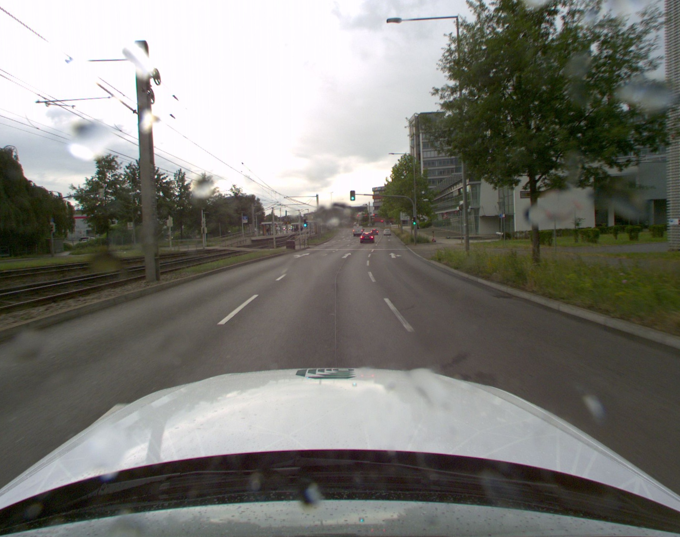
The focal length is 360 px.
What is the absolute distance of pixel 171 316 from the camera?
264 inches

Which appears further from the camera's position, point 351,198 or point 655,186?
point 351,198

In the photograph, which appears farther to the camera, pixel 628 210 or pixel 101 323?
pixel 628 210

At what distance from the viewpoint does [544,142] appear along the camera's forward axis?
31.8ft

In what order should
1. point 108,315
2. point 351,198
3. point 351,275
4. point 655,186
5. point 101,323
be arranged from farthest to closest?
point 351,198 > point 351,275 > point 655,186 > point 108,315 > point 101,323

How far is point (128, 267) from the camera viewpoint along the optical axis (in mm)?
16691

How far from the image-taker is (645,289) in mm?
6213

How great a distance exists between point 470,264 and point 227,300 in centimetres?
914

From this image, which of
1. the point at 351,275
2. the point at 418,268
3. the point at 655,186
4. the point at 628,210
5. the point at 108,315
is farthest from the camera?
the point at 628,210

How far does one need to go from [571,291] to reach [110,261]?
68.0 ft

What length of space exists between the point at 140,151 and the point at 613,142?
13007 mm

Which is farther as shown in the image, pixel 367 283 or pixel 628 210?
pixel 628 210

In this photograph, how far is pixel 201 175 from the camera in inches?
2806

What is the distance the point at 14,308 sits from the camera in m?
7.68

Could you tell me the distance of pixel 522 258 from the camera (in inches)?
415

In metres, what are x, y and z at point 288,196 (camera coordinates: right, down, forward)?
(-8.42, -11.62, 56.60)

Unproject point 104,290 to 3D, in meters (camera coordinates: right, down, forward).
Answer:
(-6.78, 0.62, 9.96)

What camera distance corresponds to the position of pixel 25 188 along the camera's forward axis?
30938 millimetres

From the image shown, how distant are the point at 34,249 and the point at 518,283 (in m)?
42.9

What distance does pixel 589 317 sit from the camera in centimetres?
658

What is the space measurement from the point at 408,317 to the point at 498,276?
5438mm

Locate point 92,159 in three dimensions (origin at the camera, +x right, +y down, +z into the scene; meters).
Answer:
(-28.58, -12.38, 38.40)

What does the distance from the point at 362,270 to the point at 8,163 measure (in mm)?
33768
